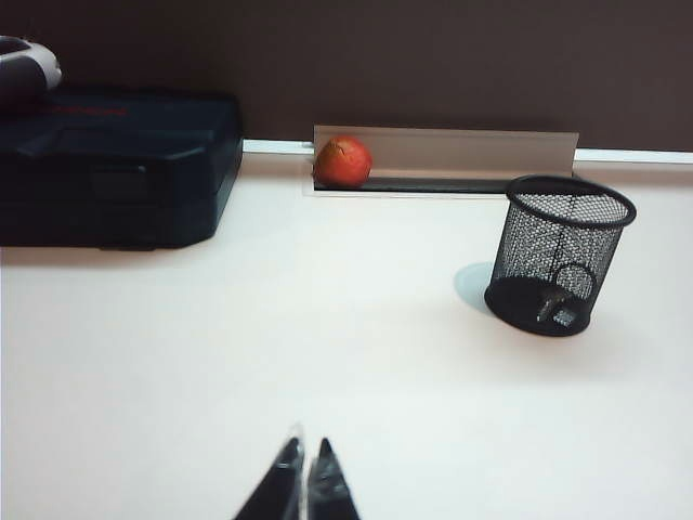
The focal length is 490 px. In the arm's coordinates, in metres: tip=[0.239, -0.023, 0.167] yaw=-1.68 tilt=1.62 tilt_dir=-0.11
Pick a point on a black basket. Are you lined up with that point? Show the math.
Black basket: at (557, 254)
Spot straight below the gripper: below the picture
Offset right in the picture ≈ 0.151 m
Offset up in the picture ≈ 0.248 m
Picture right, in the arm's axes = (cos(yaw), sin(yaw)) = (cos(-1.68), sin(-1.68)) = (-0.109, -0.994)
Picture up, in the arm's axes = (-sin(yaw), cos(yaw)) = (0.994, -0.109)
Move = offset right × picture right + offset up × picture up = 0.151 × (-0.109, -0.994) + 0.248 × (0.994, -0.109) = (0.230, -0.177) m
New position = tip + move = (0.239, -0.023) + (0.230, -0.177) = (0.469, -0.200) m
Distance to move = √(0.230² + (-0.177)²) = 0.290 m
Lined up (within 0.02 m)? 0.290 ≥ 0.02, so no
